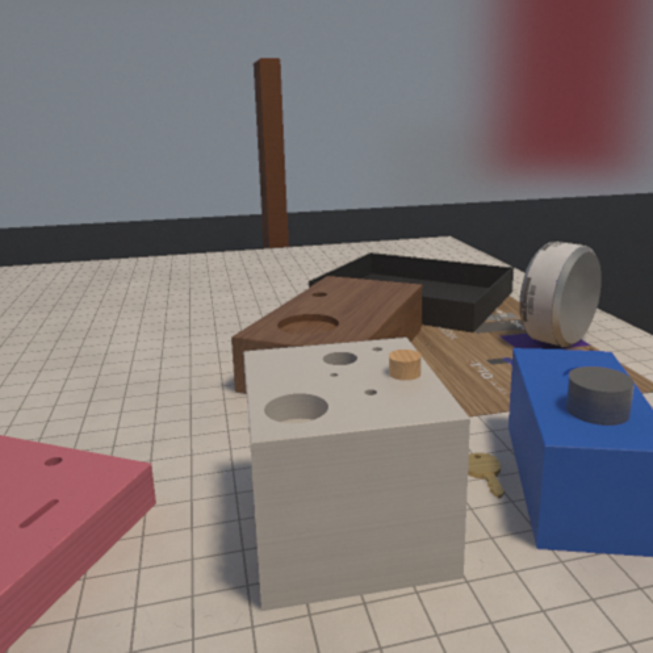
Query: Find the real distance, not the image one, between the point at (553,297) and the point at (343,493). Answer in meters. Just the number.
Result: 0.295
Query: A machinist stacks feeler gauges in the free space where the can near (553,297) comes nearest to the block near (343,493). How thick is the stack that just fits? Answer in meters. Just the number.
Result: 0.193
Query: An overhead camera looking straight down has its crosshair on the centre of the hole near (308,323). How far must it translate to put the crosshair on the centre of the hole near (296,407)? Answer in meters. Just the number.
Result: 0.199
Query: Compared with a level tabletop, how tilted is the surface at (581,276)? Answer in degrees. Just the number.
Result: 90
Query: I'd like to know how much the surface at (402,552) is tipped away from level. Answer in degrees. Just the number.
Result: 90
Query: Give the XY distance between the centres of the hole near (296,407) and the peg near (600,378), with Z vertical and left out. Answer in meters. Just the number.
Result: 0.147
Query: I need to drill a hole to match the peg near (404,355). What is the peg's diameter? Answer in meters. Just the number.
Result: 0.015
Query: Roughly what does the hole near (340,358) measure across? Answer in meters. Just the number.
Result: 0.017
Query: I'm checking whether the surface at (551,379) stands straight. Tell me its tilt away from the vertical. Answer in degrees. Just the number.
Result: 90
